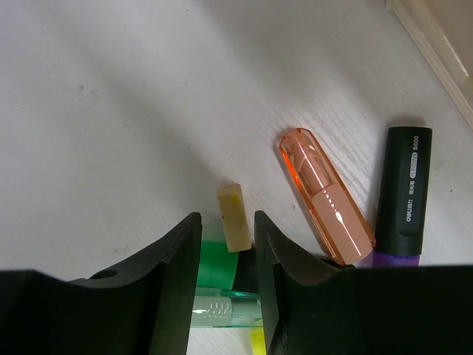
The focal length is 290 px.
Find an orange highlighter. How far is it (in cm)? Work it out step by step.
Position in the image: (344, 229)
Endpoints: (289, 132), (360, 260)
Size in pixels = √((360 - 289)² + (260 - 132)²) = 146 px
Physical size ≈ 8.5 cm
Distance = focal length · physical size / size in pixels = 290 · 8.5 / 146 = 16.9 cm
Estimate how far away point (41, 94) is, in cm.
15.8
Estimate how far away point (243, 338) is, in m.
0.19
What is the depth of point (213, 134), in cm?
16.5
